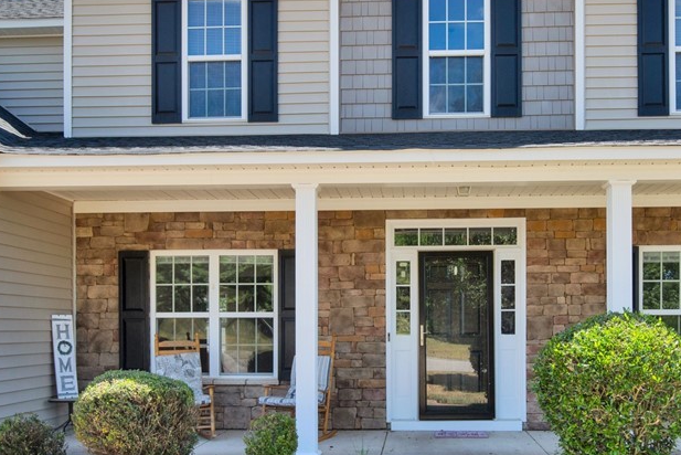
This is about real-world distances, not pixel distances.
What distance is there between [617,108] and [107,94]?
580 cm

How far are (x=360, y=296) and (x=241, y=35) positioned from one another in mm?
3271

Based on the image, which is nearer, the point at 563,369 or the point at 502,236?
the point at 563,369

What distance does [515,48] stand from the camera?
844 cm

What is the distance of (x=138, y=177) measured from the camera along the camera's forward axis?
7.43 meters

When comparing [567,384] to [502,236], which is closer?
[567,384]

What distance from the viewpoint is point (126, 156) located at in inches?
284

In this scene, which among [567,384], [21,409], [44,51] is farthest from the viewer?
[44,51]

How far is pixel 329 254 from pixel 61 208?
3.11 meters

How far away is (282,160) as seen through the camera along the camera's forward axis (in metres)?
7.13

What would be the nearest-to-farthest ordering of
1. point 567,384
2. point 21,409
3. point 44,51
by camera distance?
point 567,384, point 21,409, point 44,51

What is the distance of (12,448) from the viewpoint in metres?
6.33

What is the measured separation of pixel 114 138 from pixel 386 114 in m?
3.06

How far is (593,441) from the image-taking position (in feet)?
19.2

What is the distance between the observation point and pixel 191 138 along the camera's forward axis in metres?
8.57

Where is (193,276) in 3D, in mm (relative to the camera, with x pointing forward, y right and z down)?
(9225, -1720, 576)

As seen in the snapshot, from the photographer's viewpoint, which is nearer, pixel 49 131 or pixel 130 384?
pixel 130 384

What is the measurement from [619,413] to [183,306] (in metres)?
5.26

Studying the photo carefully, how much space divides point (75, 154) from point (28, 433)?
251 cm

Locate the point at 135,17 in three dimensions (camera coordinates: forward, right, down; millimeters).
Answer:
(8990, -2355, -2427)

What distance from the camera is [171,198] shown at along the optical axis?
8.84m

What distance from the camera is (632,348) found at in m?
5.82

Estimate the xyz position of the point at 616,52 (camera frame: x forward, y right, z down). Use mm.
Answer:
(8377, 3086, -1956)
